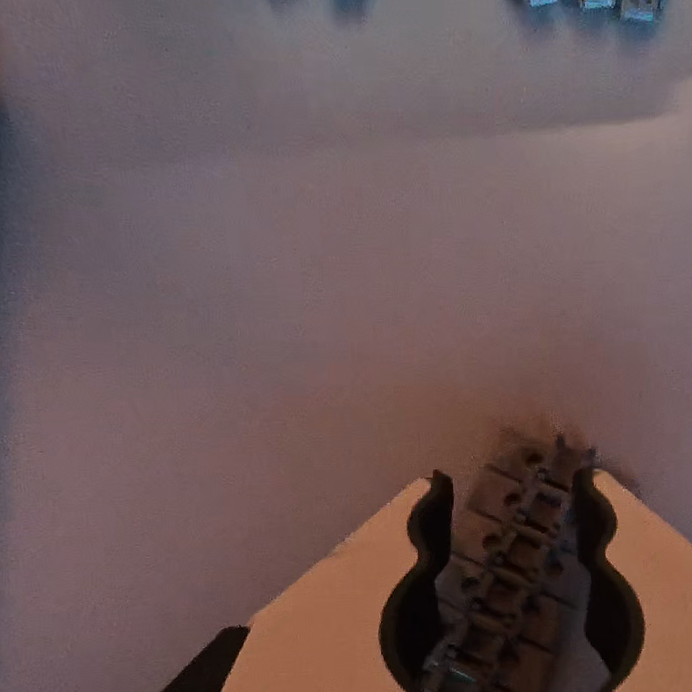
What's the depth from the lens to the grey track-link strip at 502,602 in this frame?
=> 15.6 cm
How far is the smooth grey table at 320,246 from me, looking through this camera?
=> 22.7 cm
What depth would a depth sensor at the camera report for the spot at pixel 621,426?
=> 17.5 cm
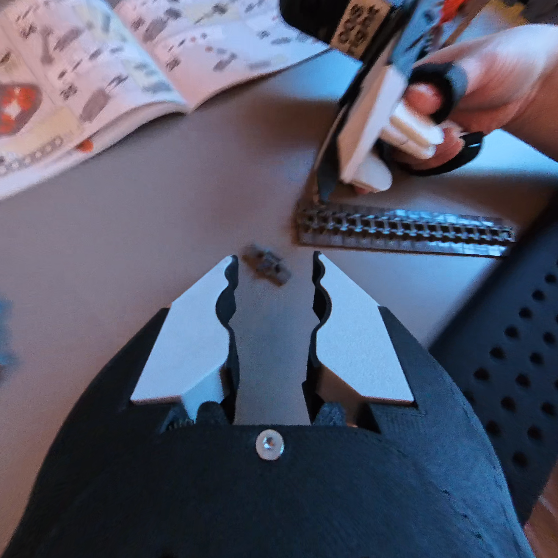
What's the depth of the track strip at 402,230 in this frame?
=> 20.2 cm
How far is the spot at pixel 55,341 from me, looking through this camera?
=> 14.7 cm
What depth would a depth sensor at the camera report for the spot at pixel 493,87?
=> 16.1 cm
